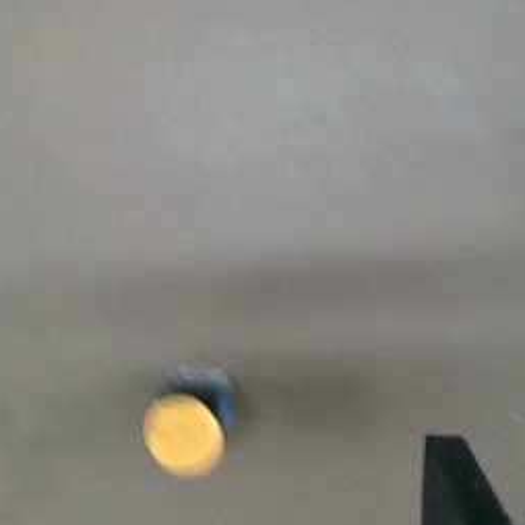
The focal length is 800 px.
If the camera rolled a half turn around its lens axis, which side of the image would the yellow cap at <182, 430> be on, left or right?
right
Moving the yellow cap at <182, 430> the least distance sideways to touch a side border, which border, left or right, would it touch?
left
